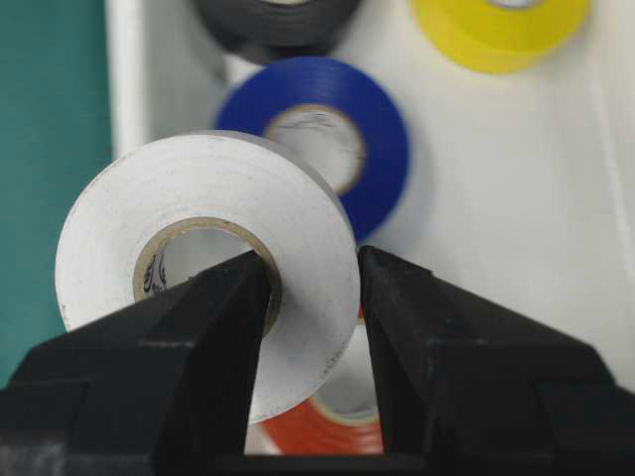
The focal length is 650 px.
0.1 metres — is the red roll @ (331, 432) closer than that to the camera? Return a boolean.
False

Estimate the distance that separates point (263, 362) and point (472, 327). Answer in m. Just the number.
0.067

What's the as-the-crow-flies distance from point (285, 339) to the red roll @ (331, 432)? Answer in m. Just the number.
0.078

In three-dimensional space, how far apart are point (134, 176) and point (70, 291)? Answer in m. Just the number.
0.030

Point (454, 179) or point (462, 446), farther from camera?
point (454, 179)

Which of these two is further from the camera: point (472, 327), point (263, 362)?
point (263, 362)

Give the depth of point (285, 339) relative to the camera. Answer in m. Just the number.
0.150

